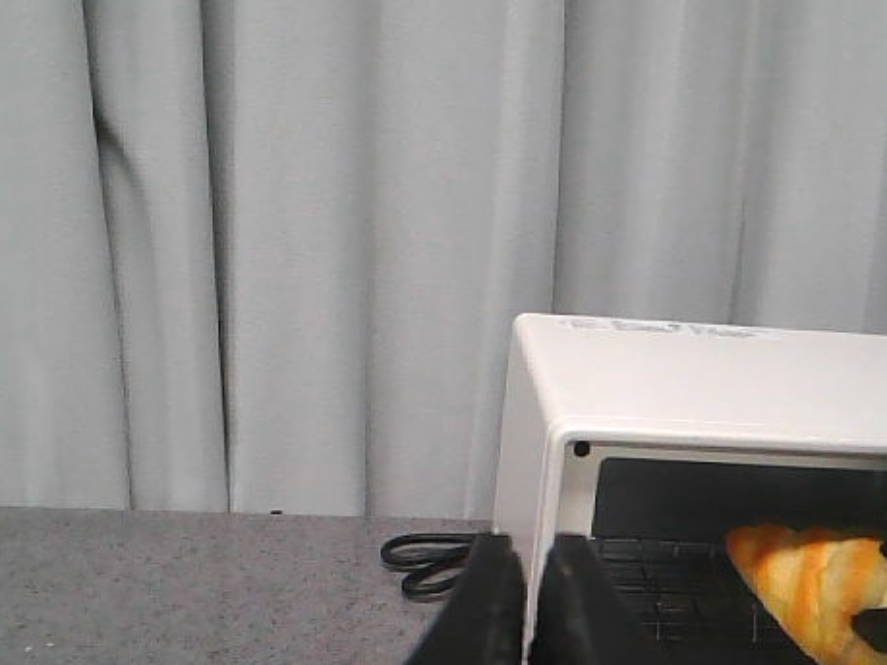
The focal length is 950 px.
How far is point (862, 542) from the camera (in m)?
0.51
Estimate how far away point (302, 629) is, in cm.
61.4
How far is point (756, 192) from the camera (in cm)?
74.9
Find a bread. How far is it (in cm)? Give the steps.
Location: (814, 575)
Endpoints: (814, 657), (886, 559)
Apparent span = sqrt((886 - 814)**2 + (657 - 559)**2) = 122 px
Physical span ~ 6.2 cm
Depth = focal length * physical span / apparent span = 950 * 6.2 / 122 = 48.3 cm
